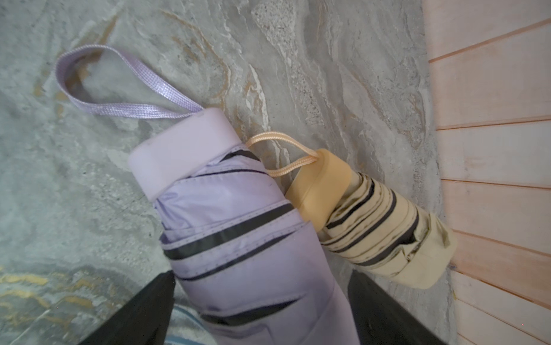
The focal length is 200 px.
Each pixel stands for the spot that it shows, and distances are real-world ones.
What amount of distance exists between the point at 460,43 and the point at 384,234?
220 millimetres

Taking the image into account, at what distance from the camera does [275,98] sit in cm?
14.1

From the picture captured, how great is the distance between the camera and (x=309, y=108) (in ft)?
0.507

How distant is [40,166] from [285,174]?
0.134 metres

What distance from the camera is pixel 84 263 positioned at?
100 millimetres

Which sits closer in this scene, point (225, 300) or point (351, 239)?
point (225, 300)

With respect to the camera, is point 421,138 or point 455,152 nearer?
point 421,138

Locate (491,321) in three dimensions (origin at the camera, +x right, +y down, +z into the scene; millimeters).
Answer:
(283, 181, 283)

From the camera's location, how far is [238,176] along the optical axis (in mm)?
97

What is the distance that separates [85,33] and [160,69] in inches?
1.37

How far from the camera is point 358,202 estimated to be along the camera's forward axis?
13.4 centimetres

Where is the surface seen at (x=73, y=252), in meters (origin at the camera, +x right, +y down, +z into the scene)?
(-0.106, 0.039, 0.098)

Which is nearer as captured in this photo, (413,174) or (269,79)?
(269,79)

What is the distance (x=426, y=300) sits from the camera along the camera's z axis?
0.253 m

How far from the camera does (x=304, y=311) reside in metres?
0.092

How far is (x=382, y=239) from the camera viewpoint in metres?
0.144

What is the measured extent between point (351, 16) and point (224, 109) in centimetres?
13.2
